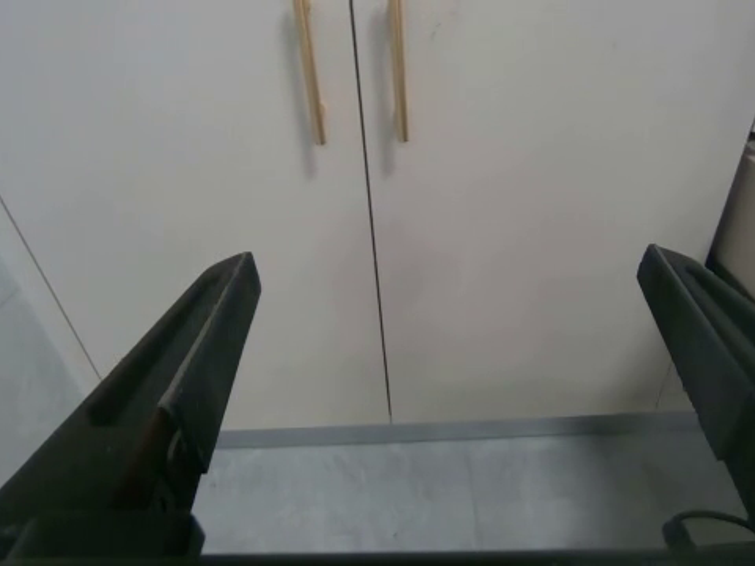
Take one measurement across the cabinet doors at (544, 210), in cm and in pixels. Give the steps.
True span ≈ 35.3 cm
Edge pixels: (373, 210), (721, 210)
Span in pixels = 721 − 373 = 348 px
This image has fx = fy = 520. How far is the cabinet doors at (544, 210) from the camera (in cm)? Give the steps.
Distance from the camera = focal length × true span ÷ span in pixels = 520 × 35.3 ÷ 348 = 52.7 cm
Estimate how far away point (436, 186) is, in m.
0.49
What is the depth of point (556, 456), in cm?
74.0
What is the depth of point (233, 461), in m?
0.74
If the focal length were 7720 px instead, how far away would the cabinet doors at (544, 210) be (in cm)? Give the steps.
Distance from the camera = focal length × true span ÷ span in pixels = 7720 × 35.3 ÷ 348 = 783.1 cm
